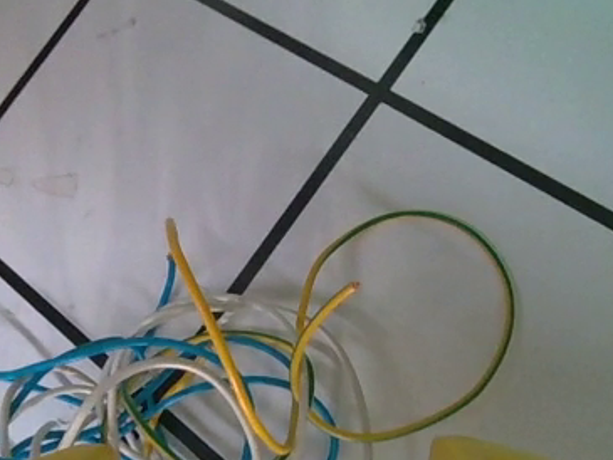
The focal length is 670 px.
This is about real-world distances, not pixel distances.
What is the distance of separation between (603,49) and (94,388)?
149mm

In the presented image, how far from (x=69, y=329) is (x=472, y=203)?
4.37 inches

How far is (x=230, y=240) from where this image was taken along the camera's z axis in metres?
0.174

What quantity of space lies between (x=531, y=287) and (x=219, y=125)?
9.1 cm

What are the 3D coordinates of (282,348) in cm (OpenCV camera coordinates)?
(-0.6, 2.9, 16.2)

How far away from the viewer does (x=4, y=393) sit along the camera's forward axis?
176 mm

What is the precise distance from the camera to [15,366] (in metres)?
0.178

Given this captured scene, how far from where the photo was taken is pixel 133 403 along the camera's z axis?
16.0 centimetres

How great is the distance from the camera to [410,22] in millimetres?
179

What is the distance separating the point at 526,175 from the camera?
162 mm

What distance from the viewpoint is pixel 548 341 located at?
0.496 feet

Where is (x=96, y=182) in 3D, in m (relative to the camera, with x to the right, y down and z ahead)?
(-0.061, -0.014, 0.188)

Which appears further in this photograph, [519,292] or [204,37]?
[204,37]

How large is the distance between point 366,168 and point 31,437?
11.3cm

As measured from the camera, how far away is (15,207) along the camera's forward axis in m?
0.192

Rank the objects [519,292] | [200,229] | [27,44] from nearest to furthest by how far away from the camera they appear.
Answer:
[519,292], [200,229], [27,44]

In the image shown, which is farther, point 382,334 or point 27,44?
point 27,44
